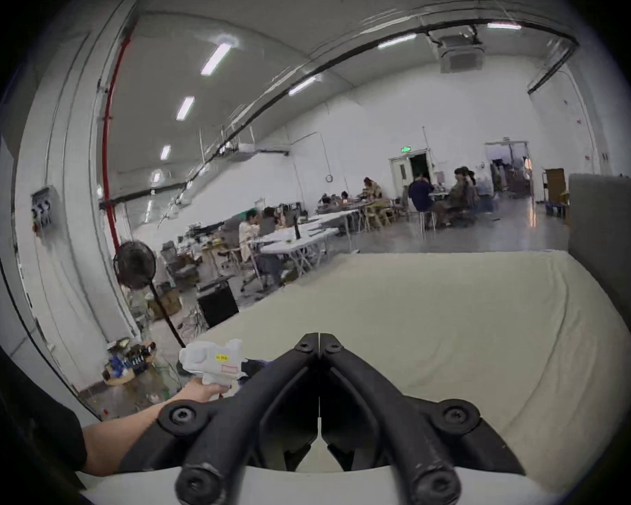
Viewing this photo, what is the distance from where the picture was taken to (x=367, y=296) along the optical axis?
0.993m

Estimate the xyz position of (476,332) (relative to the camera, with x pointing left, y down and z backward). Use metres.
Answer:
(-0.557, 0.281, -0.497)

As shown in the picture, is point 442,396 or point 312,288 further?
point 312,288

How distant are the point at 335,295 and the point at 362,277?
0.258m

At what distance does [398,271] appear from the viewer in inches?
46.73

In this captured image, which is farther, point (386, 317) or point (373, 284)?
point (373, 284)

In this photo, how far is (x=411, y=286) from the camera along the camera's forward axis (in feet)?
3.158

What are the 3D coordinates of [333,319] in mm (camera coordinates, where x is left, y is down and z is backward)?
(-81, 309, -882)

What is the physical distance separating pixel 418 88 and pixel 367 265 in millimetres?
6999

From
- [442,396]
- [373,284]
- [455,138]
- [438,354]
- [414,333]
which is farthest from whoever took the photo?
[455,138]

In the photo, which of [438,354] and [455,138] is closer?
[438,354]

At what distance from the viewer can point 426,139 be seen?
5078 mm

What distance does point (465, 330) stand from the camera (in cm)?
53.0

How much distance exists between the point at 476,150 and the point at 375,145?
3521 millimetres

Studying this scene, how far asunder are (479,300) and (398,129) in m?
6.811

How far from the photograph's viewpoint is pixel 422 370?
18.15 inches

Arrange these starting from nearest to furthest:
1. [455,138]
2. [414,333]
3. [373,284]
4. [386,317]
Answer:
[414,333] < [386,317] < [373,284] < [455,138]

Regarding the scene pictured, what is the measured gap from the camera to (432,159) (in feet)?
17.075

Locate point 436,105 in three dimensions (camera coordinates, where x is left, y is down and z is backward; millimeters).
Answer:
(-3903, -4755, -4407)

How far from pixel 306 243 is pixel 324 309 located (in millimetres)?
687

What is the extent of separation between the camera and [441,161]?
5.079 m

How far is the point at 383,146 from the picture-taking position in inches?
234.08

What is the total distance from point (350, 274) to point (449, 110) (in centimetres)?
681.3
